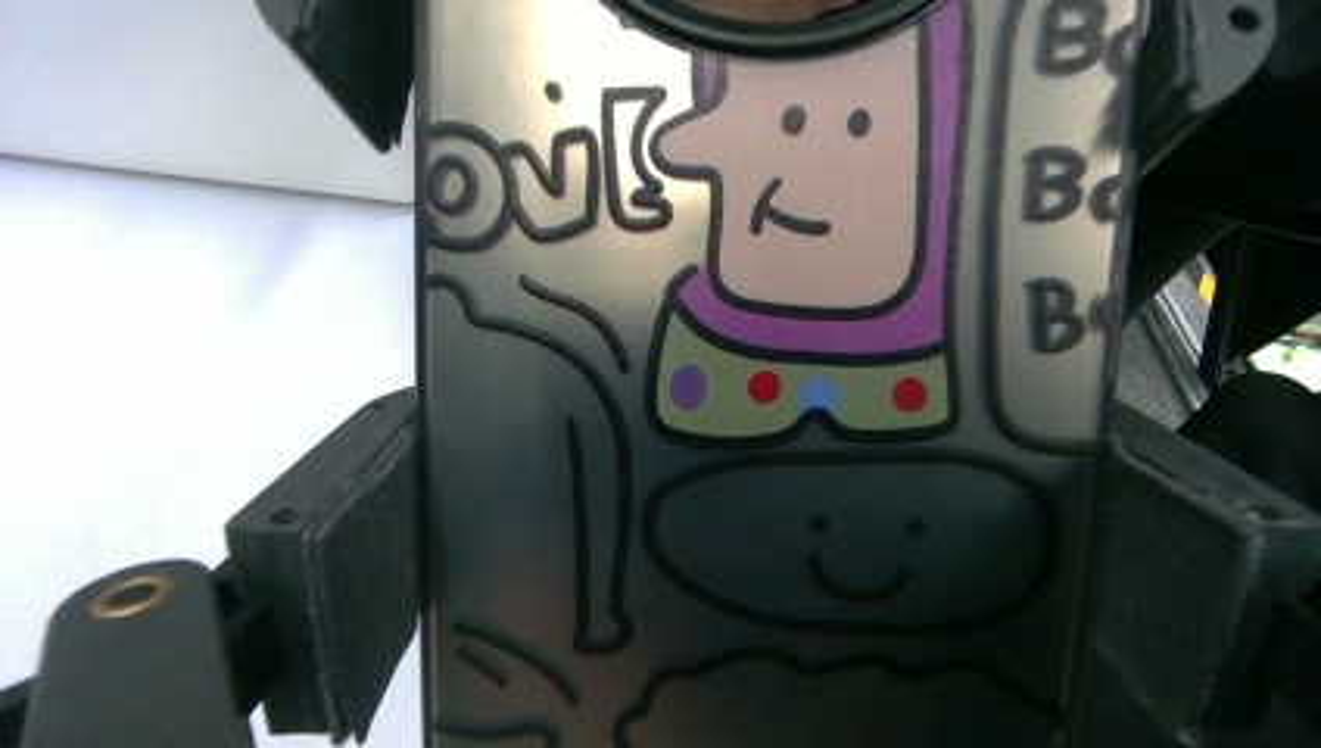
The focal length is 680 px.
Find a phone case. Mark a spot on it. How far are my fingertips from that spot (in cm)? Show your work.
Where the fingertips would meet: at (718, 419), depth ≈ 11.4 cm
Phone case: at (774, 225), depth ≈ 7.2 cm
Ahead = object depth − fingertip depth = 7.2 − 11.4 = -4.2 cm
Right of the fingertips ≈ 0.3 cm
Down from the fingertips ≈ -2.3 cm
Straight-line distance = √(ahead² + right² + down²) = √((-4.2)² + 0.3² + (-2.3)²) = 4.8 cm
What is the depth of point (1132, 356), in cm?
108.5
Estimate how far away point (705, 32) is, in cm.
7.0
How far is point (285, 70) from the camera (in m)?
0.210
